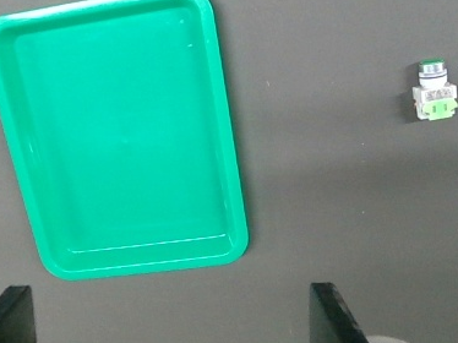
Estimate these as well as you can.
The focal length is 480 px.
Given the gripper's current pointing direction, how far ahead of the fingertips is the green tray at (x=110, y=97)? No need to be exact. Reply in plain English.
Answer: The axial distance from the jaws to the green tray is 40 cm.
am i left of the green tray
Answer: Nope
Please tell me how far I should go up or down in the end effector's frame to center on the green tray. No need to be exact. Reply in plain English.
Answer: To line the gripper up with the green tray in its own frame, it must move 7 cm up.
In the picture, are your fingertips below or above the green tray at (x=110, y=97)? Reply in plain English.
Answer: The fingertips appear below the green tray at (x=110, y=97) in the picture.
